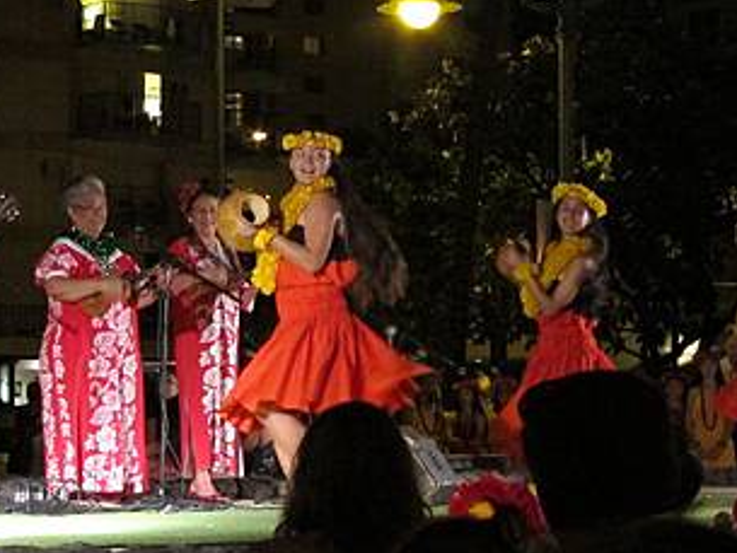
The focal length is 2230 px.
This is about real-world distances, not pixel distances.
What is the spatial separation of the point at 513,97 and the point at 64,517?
3070cm

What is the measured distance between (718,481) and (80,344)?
16.9ft

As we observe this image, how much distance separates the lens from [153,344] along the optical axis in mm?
16400

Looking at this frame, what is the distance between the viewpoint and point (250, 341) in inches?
656

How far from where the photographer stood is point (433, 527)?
364 cm

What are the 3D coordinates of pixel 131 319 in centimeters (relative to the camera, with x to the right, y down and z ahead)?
(-132, 24, 1243)

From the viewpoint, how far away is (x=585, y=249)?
39.7 ft

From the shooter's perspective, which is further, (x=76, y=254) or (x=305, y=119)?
(x=305, y=119)

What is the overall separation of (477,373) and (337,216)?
1081cm

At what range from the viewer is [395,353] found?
36.4ft

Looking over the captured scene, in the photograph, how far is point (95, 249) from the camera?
1227 centimetres

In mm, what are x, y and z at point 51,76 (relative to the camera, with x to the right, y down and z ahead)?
(-6893, -4363, 48344)

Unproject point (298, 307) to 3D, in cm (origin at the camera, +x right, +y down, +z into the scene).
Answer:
(-34, 15, 1088)

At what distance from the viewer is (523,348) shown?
4074cm

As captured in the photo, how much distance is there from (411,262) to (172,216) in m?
10.1

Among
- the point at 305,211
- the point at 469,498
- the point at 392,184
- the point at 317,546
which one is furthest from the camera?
the point at 392,184

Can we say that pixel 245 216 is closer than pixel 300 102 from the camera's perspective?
Yes

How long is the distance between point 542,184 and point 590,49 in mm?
3442

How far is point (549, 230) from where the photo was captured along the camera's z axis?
13.2 m

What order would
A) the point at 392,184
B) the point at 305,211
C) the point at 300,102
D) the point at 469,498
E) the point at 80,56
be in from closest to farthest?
the point at 469,498 < the point at 305,211 < the point at 392,184 < the point at 80,56 < the point at 300,102

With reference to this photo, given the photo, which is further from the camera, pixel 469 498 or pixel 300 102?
pixel 300 102

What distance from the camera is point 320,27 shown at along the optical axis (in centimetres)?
7390

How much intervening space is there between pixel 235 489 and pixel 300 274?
236cm
